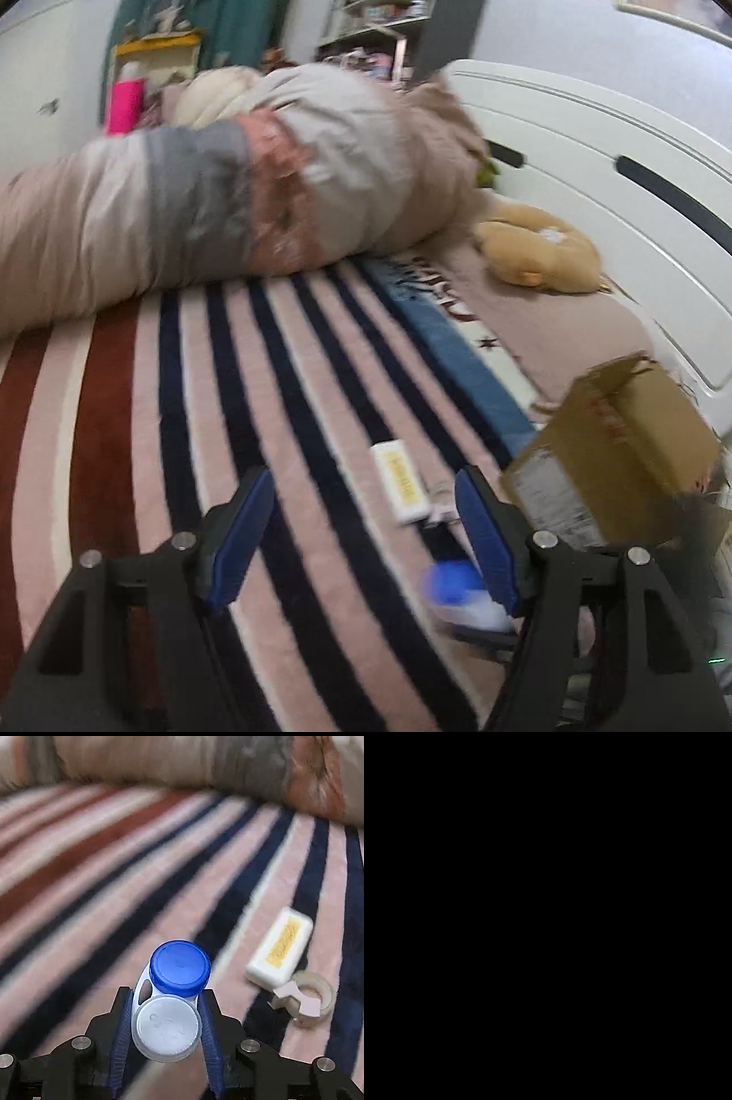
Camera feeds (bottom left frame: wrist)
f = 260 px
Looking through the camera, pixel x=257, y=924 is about 238mm away.
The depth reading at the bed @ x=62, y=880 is 286mm.
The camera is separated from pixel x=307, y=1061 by 142mm.
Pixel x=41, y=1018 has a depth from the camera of 162mm.
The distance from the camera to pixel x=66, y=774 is 598mm.
